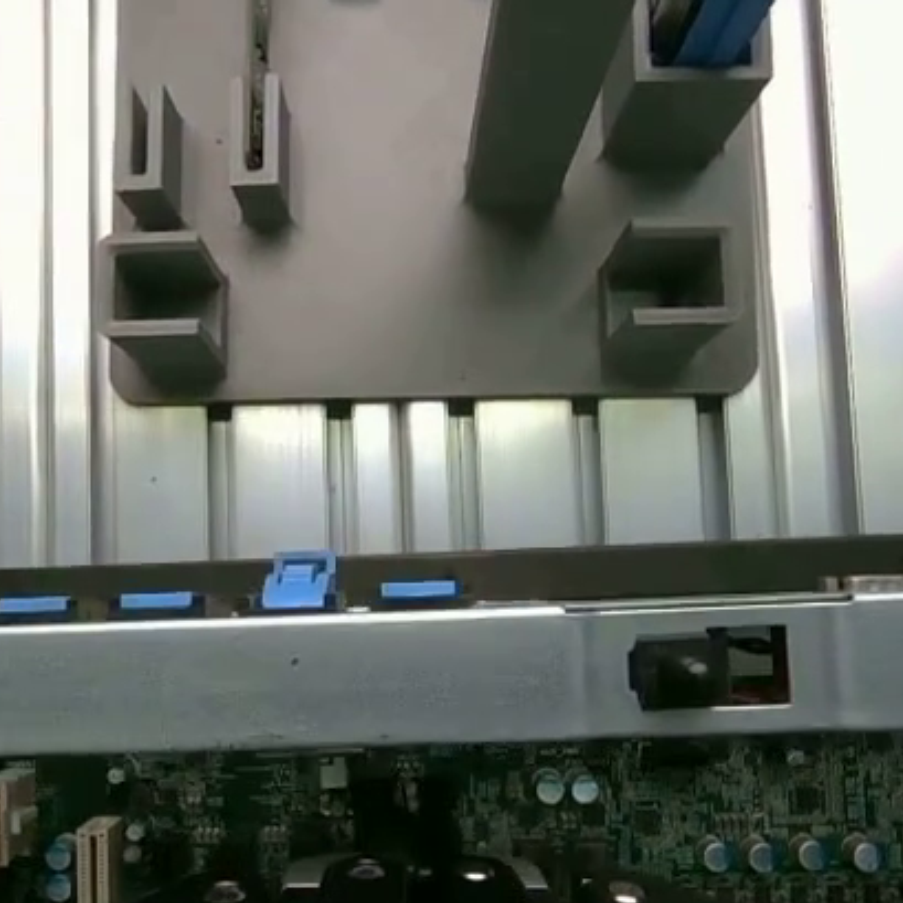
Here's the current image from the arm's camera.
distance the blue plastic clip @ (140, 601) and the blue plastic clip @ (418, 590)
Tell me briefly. Roughly 4.4 centimeters.
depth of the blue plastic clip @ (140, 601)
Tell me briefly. 13.9 centimeters from the camera.
